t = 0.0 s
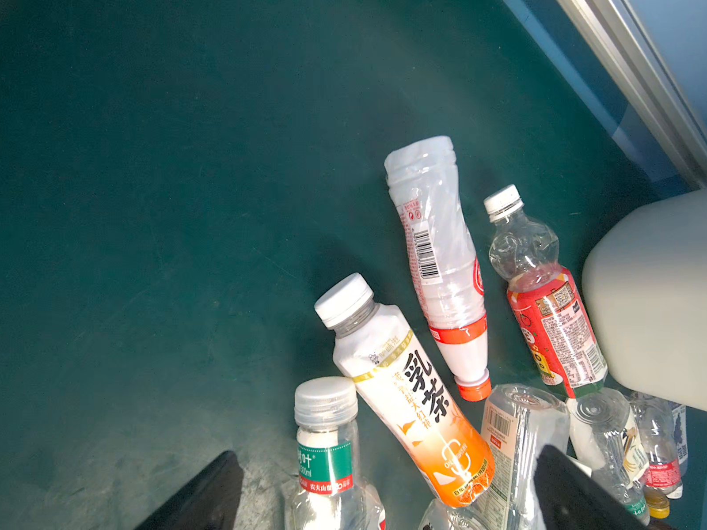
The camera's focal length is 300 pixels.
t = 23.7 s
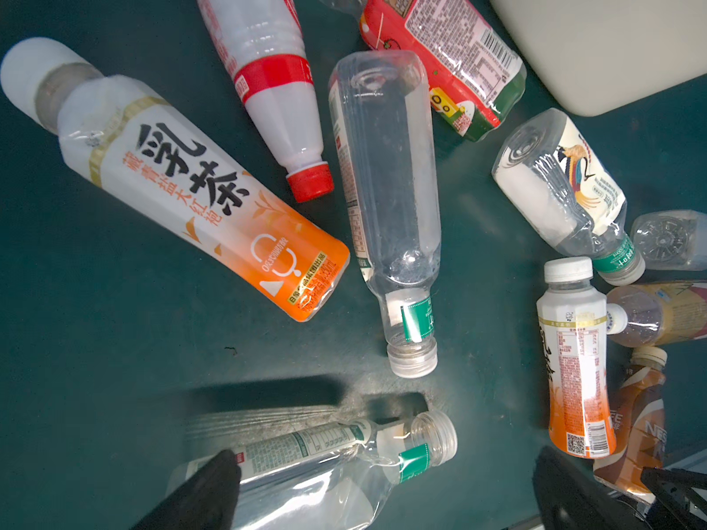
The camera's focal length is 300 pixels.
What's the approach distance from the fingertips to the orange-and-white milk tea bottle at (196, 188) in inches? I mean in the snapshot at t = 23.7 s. 4.1 in
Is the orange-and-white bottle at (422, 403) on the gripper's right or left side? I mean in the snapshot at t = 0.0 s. Right
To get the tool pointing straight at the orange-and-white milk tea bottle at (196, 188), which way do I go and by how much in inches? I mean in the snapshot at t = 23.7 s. Left: 3.9 in and up: 2.3 in
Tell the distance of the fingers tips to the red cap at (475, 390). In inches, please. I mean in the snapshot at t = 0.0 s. 7.4 in
